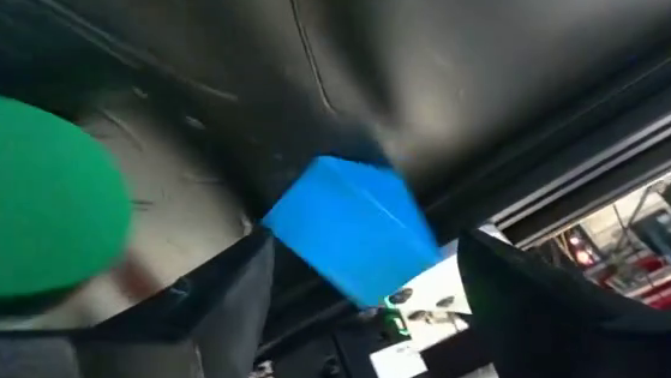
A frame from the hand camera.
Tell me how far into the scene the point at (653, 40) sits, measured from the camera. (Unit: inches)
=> The point at (653, 40) is at a depth of 4.9in.
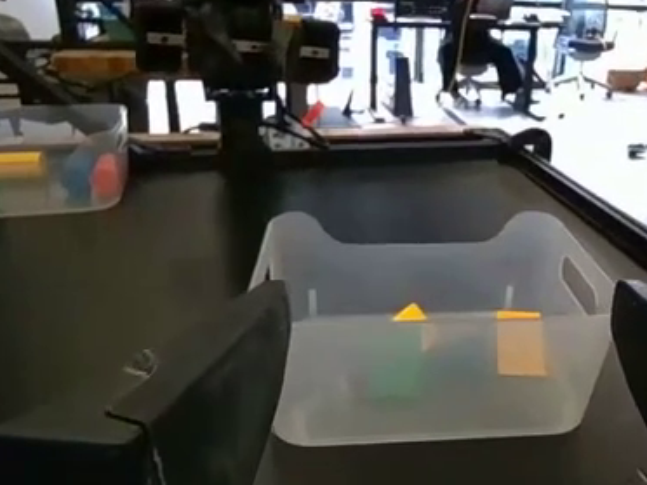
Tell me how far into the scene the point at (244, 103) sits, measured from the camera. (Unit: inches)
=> The point at (244, 103) is at a depth of 28.3in.
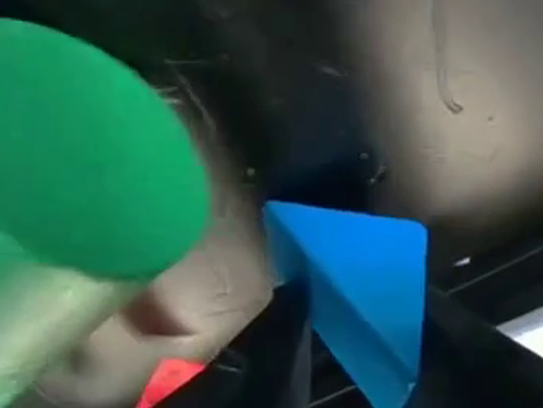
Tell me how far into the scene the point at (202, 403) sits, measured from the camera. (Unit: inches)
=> The point at (202, 403) is at a depth of 2.4in.
